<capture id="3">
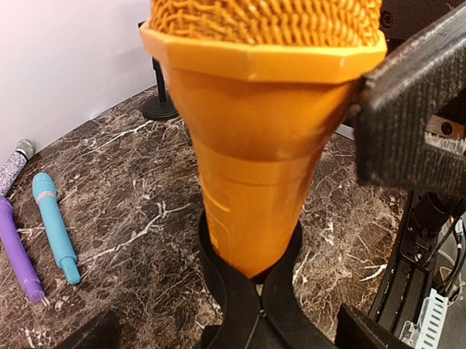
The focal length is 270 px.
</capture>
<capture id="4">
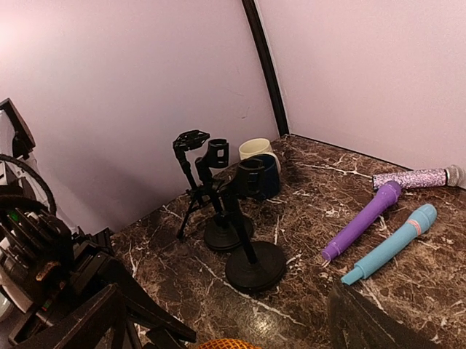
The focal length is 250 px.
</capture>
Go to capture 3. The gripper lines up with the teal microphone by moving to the left.
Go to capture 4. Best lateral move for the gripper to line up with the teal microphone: right.
